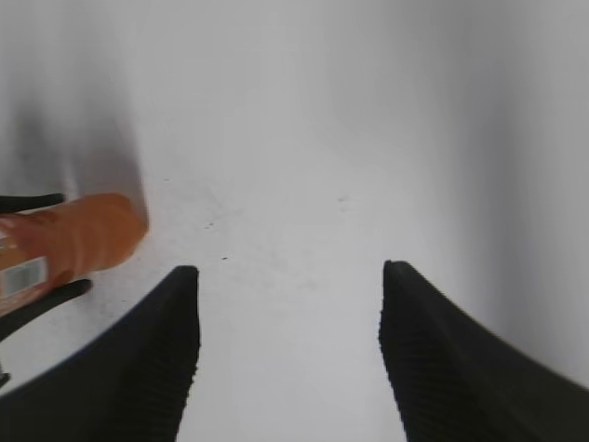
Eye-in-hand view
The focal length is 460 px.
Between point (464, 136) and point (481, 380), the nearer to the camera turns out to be point (481, 380).
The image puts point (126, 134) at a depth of 379 millimeters.
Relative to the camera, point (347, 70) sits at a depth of 329 millimeters.
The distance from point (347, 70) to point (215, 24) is 108 millimeters.
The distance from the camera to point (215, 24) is 345 millimeters.
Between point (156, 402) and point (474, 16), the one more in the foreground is point (156, 402).
